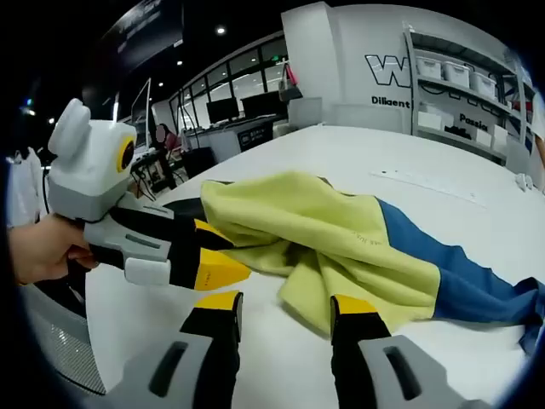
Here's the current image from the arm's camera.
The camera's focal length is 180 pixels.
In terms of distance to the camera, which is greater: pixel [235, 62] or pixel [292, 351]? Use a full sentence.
Looking at pixel [235, 62] and pixel [292, 351], the one further back is pixel [235, 62].

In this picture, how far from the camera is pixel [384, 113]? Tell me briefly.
In camera coordinates, pixel [384, 113] has a depth of 76.5cm.

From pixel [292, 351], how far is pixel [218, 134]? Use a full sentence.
The direct distance between pixel [292, 351] and pixel [218, 134] works out to 230.1cm.

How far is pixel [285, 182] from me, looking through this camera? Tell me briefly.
Looking through the camera, pixel [285, 182] is about 19.7cm away.

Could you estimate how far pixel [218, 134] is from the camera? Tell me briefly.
The camera is separated from pixel [218, 134] by 197.3cm.

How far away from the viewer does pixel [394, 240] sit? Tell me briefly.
The photo places pixel [394, 240] at a depth of 17.0cm.

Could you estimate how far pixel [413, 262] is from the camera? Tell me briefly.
The depth at pixel [413, 262] is 12.7cm.

